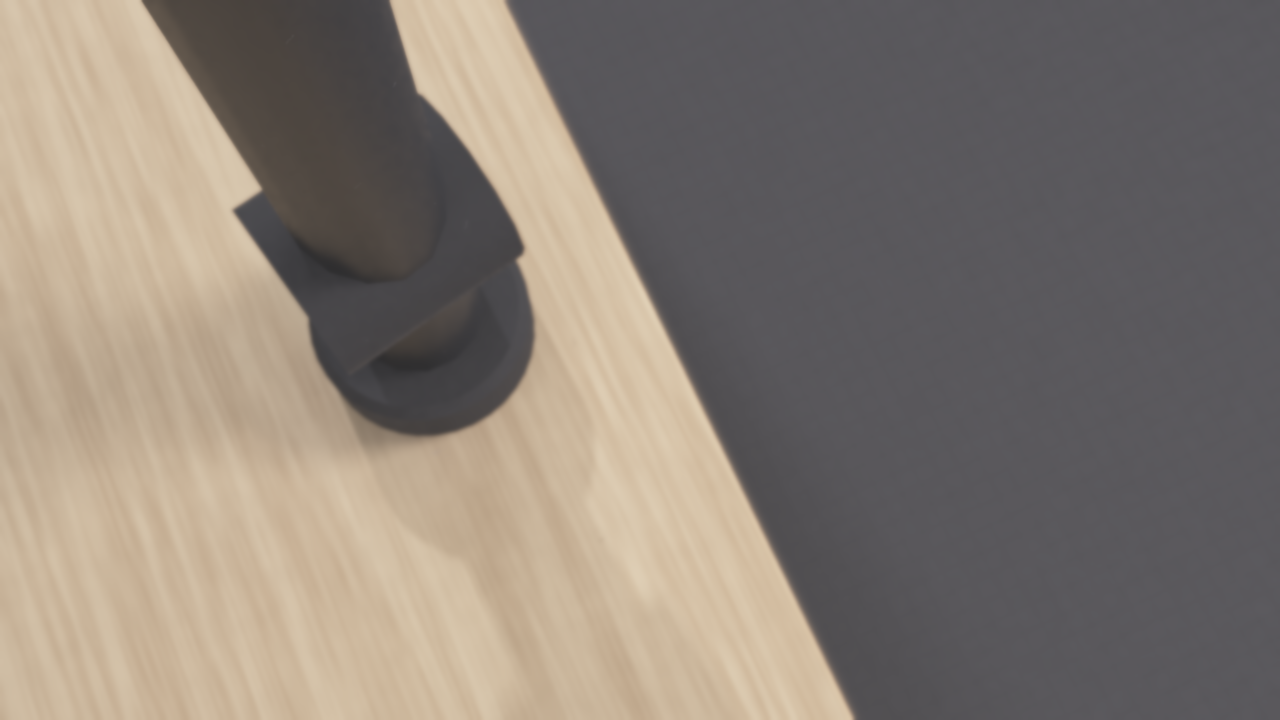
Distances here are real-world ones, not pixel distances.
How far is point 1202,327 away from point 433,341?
1136mm

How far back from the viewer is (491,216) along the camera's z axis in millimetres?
476

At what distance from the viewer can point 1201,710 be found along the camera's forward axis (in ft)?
4.533

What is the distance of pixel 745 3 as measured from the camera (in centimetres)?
158.5

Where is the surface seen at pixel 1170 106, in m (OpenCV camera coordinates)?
(0.549, -0.262, 1.549)

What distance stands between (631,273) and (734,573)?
0.129 metres

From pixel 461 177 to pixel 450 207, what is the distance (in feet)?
0.033

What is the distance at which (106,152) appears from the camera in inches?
24.86

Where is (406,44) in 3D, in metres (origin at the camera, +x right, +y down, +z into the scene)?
(-0.100, -0.136, 0.644)

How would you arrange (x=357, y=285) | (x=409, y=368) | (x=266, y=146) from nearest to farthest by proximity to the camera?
1. (x=266, y=146)
2. (x=357, y=285)
3. (x=409, y=368)

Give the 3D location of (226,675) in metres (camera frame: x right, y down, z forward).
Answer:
(-0.158, 0.120, 0.571)

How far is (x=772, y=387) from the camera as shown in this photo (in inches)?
57.85

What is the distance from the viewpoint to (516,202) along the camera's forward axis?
0.624m

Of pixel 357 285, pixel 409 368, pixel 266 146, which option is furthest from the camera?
pixel 409 368

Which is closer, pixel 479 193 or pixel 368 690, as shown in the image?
pixel 479 193

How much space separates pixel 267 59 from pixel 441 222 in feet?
0.499

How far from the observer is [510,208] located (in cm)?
62.3

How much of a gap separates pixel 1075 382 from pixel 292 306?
1029 mm

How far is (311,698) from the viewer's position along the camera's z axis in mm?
569

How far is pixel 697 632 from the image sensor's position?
575mm

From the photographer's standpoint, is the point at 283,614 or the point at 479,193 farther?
the point at 283,614

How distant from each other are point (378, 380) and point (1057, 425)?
3.362 feet
